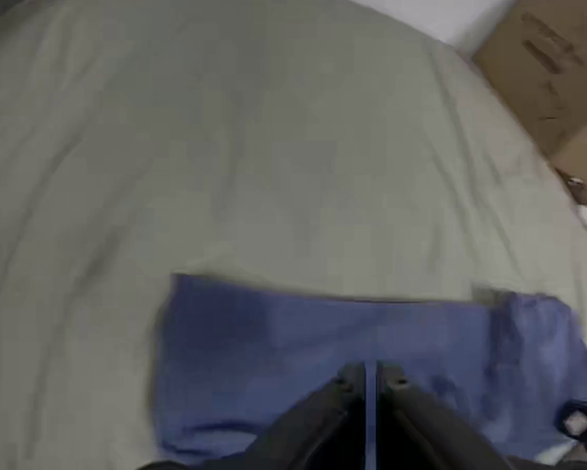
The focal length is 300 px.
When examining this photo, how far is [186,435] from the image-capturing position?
0.480 ft

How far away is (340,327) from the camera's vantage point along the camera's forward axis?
205 mm

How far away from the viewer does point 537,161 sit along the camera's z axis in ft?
1.634

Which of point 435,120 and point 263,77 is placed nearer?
point 263,77

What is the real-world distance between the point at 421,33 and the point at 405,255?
90.8 cm

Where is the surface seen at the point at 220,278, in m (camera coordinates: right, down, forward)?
(-0.052, 0.029, 0.205)

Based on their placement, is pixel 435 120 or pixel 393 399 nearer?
pixel 393 399

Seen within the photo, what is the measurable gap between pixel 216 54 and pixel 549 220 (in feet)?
1.931

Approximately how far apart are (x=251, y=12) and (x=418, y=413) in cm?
63.0

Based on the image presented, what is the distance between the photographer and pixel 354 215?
0.264 metres

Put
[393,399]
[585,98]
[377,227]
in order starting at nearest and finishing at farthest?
1. [393,399]
2. [377,227]
3. [585,98]

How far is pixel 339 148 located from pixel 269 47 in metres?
0.229

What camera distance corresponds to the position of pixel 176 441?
0.143 metres

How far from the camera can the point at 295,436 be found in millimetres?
65

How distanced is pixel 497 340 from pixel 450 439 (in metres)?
0.234

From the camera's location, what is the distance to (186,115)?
28.0 centimetres

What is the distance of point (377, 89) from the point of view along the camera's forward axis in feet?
1.354

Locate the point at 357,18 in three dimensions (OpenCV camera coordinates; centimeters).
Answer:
(12.8, -56.2, 62.7)

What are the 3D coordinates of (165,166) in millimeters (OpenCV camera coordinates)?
(-113, -58, 243)

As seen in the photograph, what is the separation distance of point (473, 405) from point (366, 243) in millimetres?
169

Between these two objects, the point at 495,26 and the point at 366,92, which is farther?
the point at 495,26

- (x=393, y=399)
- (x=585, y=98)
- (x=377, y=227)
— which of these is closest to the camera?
(x=393, y=399)

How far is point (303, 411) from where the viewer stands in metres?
0.076
